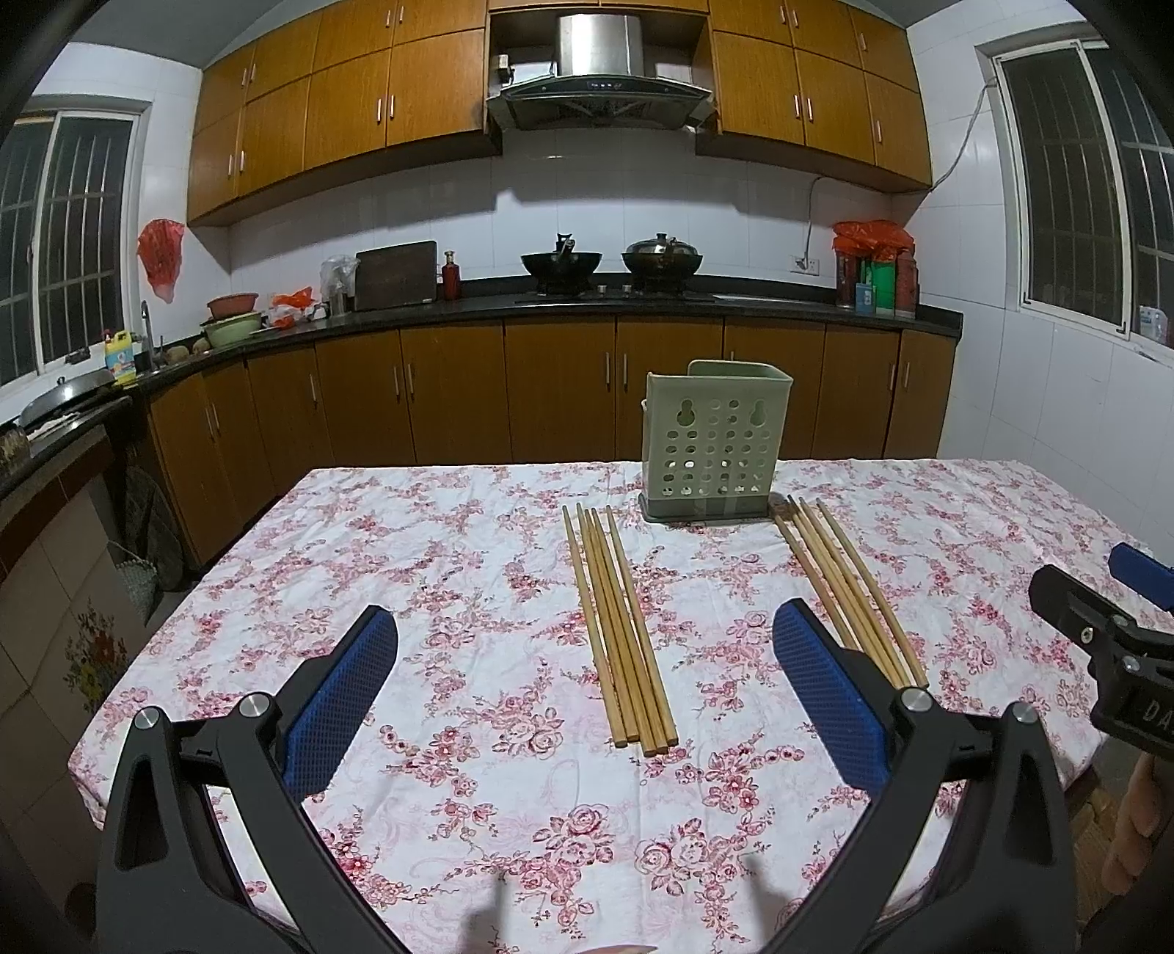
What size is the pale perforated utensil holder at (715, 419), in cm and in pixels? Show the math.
Real size ≈ 15.7 cm
Edge pixels: (714, 519), (719, 360)
Size in the image = √((719 - 714)² + (519 - 360)²) = 159 px
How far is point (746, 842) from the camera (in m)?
0.152
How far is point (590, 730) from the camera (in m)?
0.224
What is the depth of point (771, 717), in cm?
22.3
